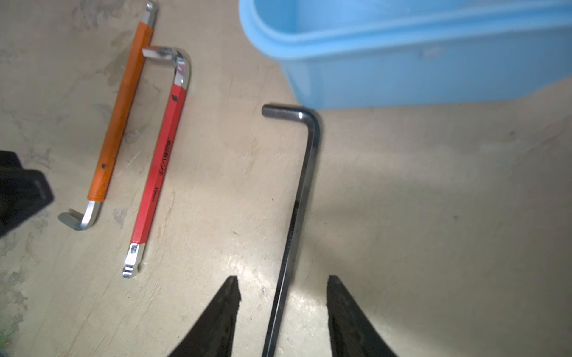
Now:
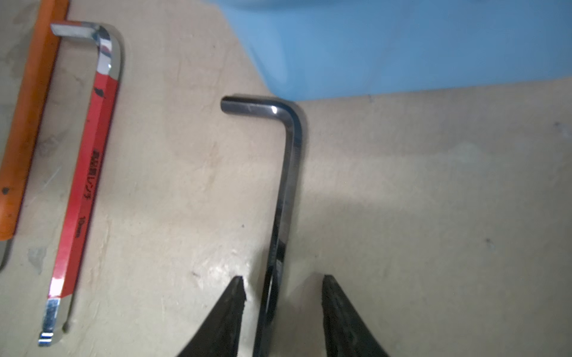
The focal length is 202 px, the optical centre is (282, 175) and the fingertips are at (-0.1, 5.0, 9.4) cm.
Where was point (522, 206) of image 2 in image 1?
[481, 193]
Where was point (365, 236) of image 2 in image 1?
[363, 210]
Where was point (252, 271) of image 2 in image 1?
[277, 231]
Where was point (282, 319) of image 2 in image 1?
[299, 267]
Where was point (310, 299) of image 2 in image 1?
[320, 255]
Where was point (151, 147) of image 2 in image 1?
[207, 139]
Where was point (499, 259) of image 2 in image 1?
[463, 232]
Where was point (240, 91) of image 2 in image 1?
[275, 101]
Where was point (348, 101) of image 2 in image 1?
[355, 111]
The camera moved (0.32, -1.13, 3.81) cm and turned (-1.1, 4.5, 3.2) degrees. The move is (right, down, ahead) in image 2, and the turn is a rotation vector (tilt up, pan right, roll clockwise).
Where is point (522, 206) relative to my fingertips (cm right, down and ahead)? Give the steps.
Match in image 1: (481, 193)
Lens distortion: small
With the camera's turn undone = (481, 193) rotated by (1.1, -4.5, -3.2) degrees = (452, 178)
Parallax in x = 452 − 522 = -70 px
Pixels from centre = 452 − 282 = 170 px
Depth = (focal length × move right − pixels from centre × move ahead) / parallax = (202 × 0.32 − 170 × 3.81) / (-70) = (64.64 − 647.7) / (-70) = -583.06 / (-70) = 8.3 cm
Right of the camera = (x − centre x) × depth / focal length = (522 − 282) × 8.3 / 202 = 9.9 cm
Down from the camera = (y − centre y) × depth / focal length = (206 − 175) × 8.3 / 202 = 1.3 cm
Offset = (right, down, depth) − fingertips = (9.9, 1.3, 8.3) − (-0.1, 5.0, 9.4) = (10.0, -3.7, -1.1) cm
Between the fingers? no
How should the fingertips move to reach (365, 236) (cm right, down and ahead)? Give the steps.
Match in image 1: (363, 210)
Lens distortion: small
With the camera's turn undone = (363, 210) rotated by (1.1, -4.5, -3.2) degrees = (347, 201)
Parallax in y = 201 − 236 = -35 px
Pixels from centre = 201 − 175 = 26 px
Depth = (focal length × move down − pixels from centre × move ahead) / parallax = (202 × (-1.13) − 26 × 3.81) / (-35) = (-228.26 − 99.06) / (-35) = -327.32 / (-35) = 9.4 cm
Right of the camera ≈ 3.8 cm
Down from the camera ≈ 2.6 cm
Offset = (right, down, depth) − fingertips = (3.8, 2.6, 9.4) − (-0.1, 5.0, 9.4) = (3.9, -2.4, 0.0) cm
Between the fingers? no
